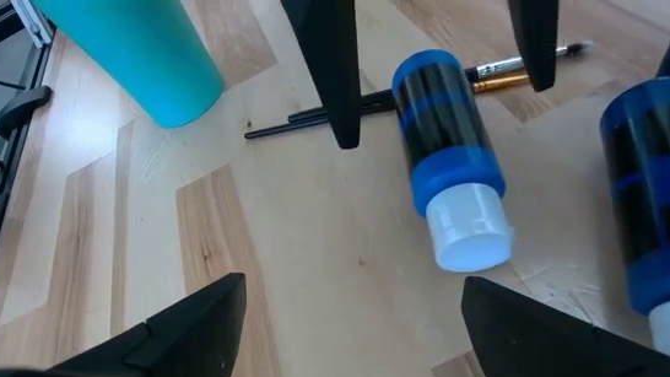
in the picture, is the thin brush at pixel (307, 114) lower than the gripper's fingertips No.
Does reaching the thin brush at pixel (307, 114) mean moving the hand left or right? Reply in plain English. Left.
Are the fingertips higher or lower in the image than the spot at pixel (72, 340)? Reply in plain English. The fingertips are higher in the image.
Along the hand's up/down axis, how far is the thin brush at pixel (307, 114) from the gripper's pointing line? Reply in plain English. Go 1.3 in up.
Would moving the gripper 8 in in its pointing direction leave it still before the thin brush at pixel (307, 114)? No.
